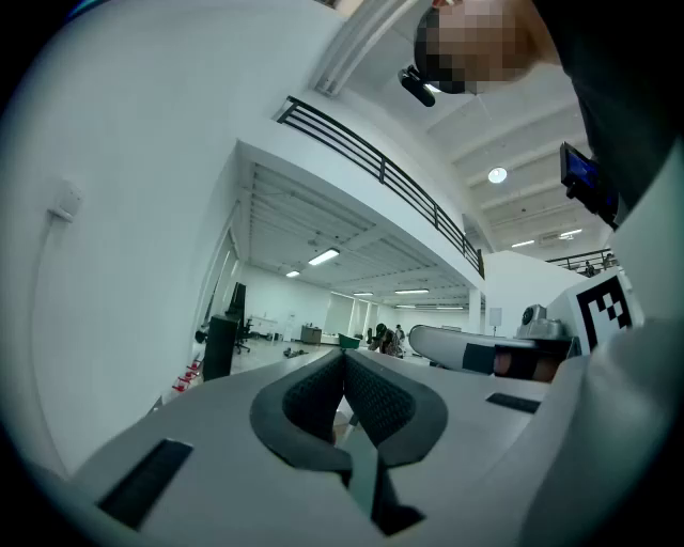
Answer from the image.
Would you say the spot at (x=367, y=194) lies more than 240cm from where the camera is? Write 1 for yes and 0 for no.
0
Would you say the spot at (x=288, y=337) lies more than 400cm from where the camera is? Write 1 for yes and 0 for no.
1
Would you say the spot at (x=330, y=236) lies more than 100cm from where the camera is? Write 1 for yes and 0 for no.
1
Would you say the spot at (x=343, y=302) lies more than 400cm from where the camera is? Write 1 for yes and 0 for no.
1
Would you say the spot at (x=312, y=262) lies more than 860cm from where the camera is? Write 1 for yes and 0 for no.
0
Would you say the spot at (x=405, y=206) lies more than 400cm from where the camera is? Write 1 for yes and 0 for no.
0
